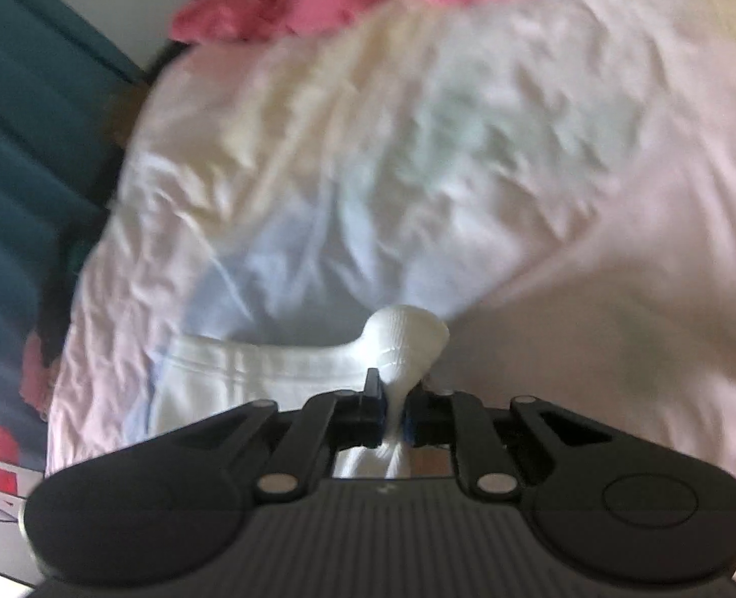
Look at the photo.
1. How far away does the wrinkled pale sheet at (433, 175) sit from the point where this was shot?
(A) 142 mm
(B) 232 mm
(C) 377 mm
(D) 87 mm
B
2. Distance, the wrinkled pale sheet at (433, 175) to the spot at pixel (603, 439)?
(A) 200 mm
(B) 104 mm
A
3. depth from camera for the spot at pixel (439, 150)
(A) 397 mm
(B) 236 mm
B
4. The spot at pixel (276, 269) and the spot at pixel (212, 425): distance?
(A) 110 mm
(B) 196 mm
B
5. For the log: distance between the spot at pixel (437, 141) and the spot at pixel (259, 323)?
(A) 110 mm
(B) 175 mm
B
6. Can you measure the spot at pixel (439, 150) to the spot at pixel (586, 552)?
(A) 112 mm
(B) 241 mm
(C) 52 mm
B
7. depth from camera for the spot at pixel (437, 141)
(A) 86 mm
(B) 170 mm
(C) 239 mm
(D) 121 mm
C
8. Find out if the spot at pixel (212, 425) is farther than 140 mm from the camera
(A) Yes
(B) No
B
